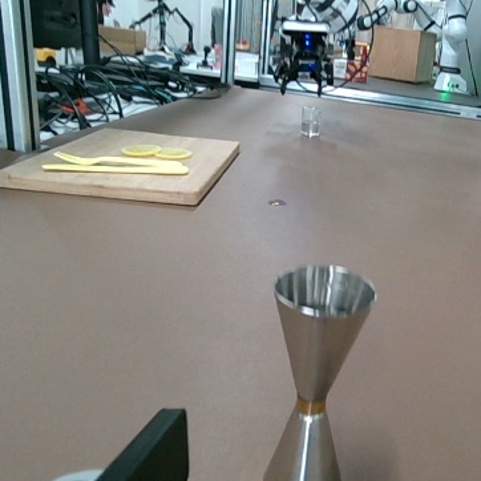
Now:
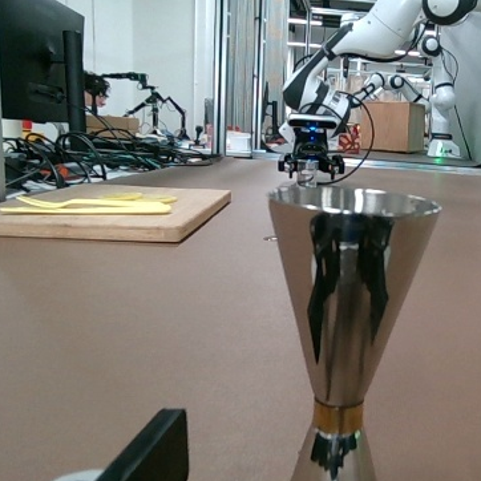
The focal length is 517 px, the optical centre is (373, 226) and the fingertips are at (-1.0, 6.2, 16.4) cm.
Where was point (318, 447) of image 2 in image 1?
[297, 423]
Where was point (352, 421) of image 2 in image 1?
[319, 409]
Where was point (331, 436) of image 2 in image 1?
[306, 418]
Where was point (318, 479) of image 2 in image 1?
[294, 450]
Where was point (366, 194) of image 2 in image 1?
[335, 275]
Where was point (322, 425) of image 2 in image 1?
[300, 409]
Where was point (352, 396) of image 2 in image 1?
[320, 393]
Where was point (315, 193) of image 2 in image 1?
[302, 279]
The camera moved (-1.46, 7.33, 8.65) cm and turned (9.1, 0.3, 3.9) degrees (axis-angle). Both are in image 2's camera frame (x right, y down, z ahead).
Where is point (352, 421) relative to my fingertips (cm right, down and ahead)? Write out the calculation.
In image 1: (319, 409)
Lens distortion: small
Without the rotation = (319, 409) rotated by (-9.1, -0.3, -3.9) degrees = (329, 512)
Parallax in y = 512 - 421 = 91 px
Pixels from centre = 512 - 226 = 286 px
Depth = (focal length * move down - pixels from centre * move ahead) / parallax = (517 * 7.33 - 286 * 8.65) / 91 = (3789.61 - 2473.9) / 91 = 1315.71 / 91 = 14.5 cm
Right of the camera = (x - centre x) * depth / focal length = (352 - 373) * 14.5 / 517 = -0.6 cm
Down from the camera = (y - centre y) * depth / focal length = (421 - 226) * 14.5 / 517 = 5.5 cm
Offset = (right, down, depth) - fingertips = (-0.6, 5.5, 14.5) - (-1.0, 6.2, 16.4) = (0.4, -0.7, -1.9) cm
If I closed now, would that point be between the fingertips? yes
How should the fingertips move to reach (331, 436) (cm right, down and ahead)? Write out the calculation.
In image 1: (306, 418)
Lens distortion: small
Without the rotation = (306, 418) rotated by (-9.1, -0.3, -3.9) degrees = (315, 523)
Parallax in y = 523 - 436 = 87 px
Pixels from centre = 523 - 226 = 297 px
Depth = (focal length * move down - pixels from centre * move ahead) / parallax = (517 * 7.33 - 297 * 8.65) / 87 = (3789.61 - 2569.05) / 87 = 1220.56 / 87 = 14.0 cm
Right of the camera = (x - centre x) * depth / focal length = (331 - 373) * 14.0 / 517 = -1.1 cm
Down from the camera = (y - centre y) * depth / focal length = (436 - 226) * 14.0 / 517 = 5.7 cm
Offset = (right, down, depth) - fingertips = (-1.1, 5.7, 14.0) - (-1.0, 6.2, 16.4) = (-0.1, -0.5, -2.4) cm
If I closed now, would that point be between the fingertips? yes
